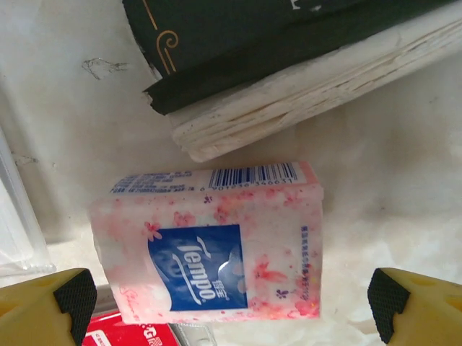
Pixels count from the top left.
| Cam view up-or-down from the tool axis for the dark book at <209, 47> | up |
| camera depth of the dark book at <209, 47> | 0.08m |
